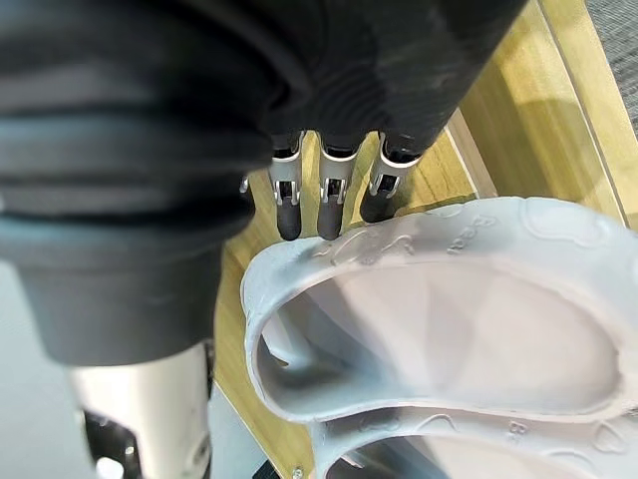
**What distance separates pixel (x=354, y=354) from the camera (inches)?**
Its depth is about 6.8 in.

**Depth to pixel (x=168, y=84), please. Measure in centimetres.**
Approximately 3.8 cm.

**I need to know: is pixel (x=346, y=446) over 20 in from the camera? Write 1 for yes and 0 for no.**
0

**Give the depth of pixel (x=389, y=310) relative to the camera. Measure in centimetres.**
Pixel (x=389, y=310) sits about 15.4 cm away.

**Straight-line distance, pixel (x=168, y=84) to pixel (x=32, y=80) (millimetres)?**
approx 15 mm

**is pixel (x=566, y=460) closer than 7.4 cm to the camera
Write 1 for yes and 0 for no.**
0

